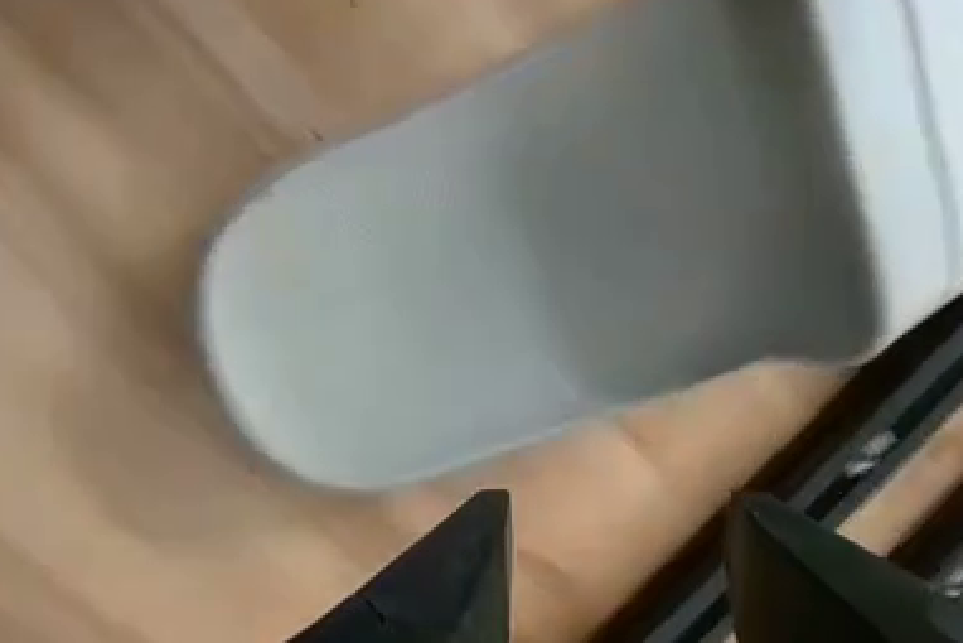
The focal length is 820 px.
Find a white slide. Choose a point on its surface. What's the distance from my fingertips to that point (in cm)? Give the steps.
Where the fingertips would meet: pixel (631, 522), depth ≈ 10.9 cm
White slide: pixel (707, 195), depth ≈ 20.1 cm
Forward = object depth - fingertip depth = 20.1 - 10.9 = 9.2 cm
Right of the fingertips ≈ 2.7 cm
Down from the fingertips ≈ -6.4 cm
Total distance = √(forward² + right² + down²) = √(9.2² + 2.7² + (-6.4)²) = 11.5 cm
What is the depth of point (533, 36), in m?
0.204
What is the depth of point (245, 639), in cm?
21.4
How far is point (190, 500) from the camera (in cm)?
20.4
